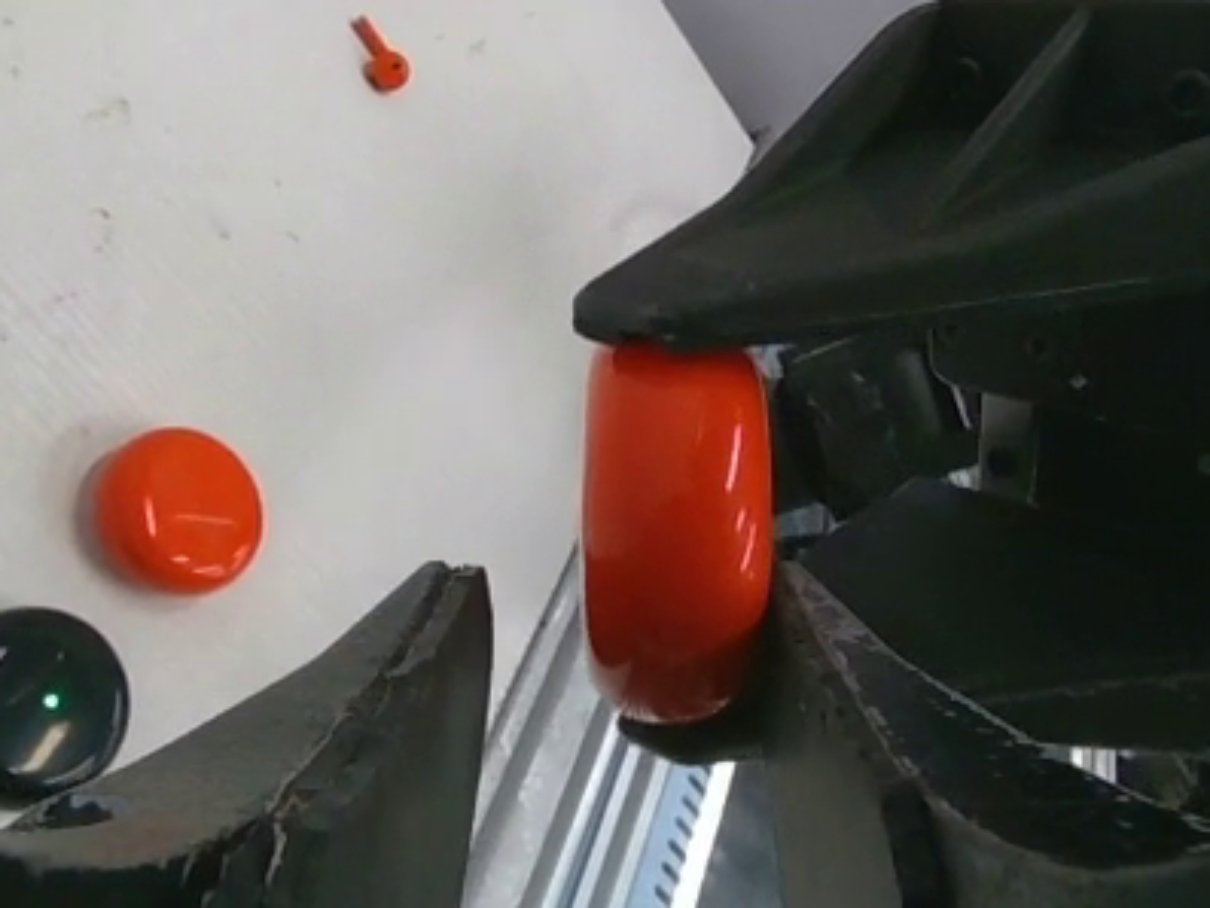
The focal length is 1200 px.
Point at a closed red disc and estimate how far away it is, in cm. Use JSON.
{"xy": [175, 507], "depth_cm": 33.0}
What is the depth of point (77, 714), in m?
0.292
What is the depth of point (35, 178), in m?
0.348
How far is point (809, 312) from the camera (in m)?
0.123
